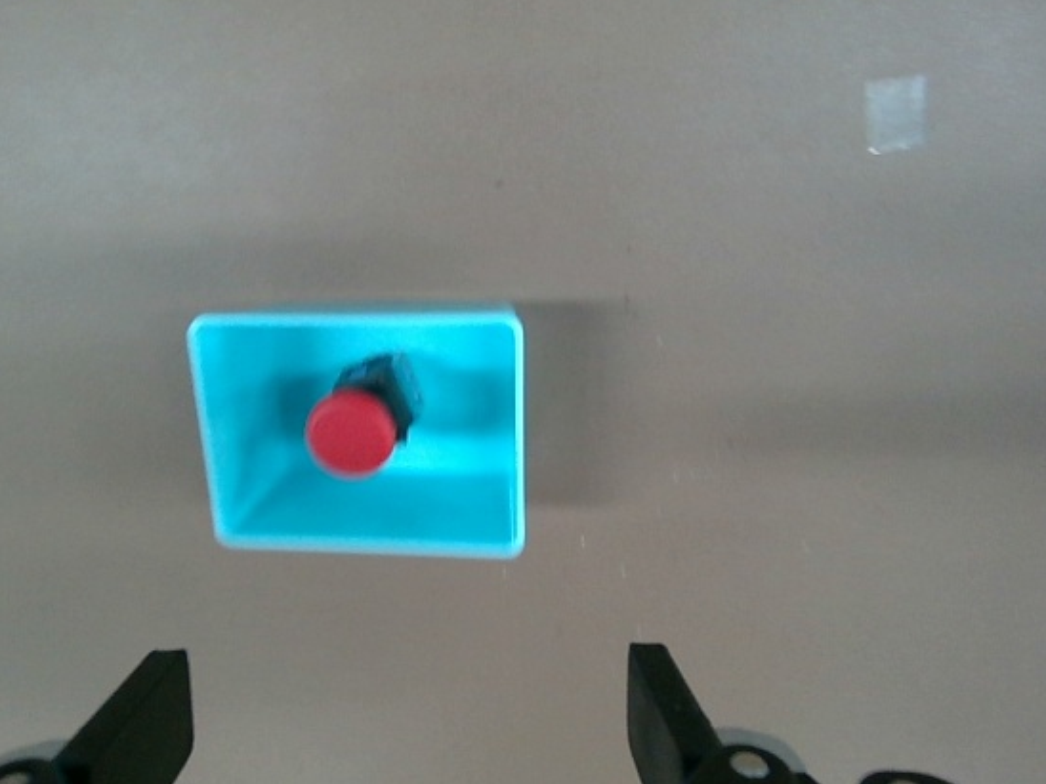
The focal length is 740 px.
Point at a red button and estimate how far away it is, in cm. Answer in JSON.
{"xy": [350, 428], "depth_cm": 31.0}
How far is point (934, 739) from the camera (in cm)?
40.6
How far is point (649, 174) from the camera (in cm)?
34.2
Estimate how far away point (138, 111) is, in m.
0.362
